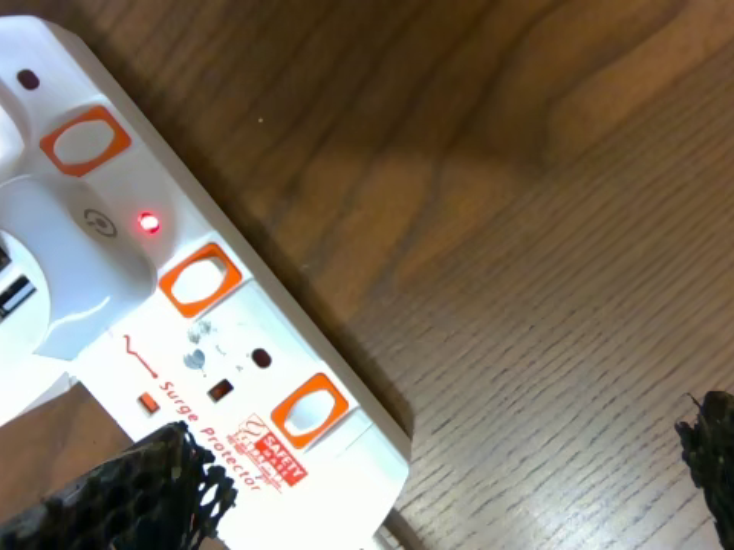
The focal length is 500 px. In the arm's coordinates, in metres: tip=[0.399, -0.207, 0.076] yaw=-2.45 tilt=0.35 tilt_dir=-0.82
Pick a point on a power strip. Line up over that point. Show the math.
Power strip: at (219, 359)
Where the gripper would land: (432, 350)
Offset right in the image ≈ -0.066 m
Offset up in the image ≈ 0.002 m
Image right, in the arm's axes = (cos(yaw), sin(yaw)) = (cos(-2.45), sin(-2.45)) = (-0.770, -0.638)
Image up, in the arm's axes = (-sin(yaw), cos(yaw)) = (0.638, -0.770)
Move = offset right × image right + offset up × image up = -0.066 × (-0.770, -0.638) + 0.002 × (0.638, -0.770) = (0.052, 0.041) m
New position = tip + move = (0.399, -0.207) + (0.052, 0.041) = (0.451, -0.166) m
Distance to move = √(0.052² + 0.041²) = 0.066 m
Lined up before moving (within 0.02 m)? 0.066 ≥ 0.02, so no
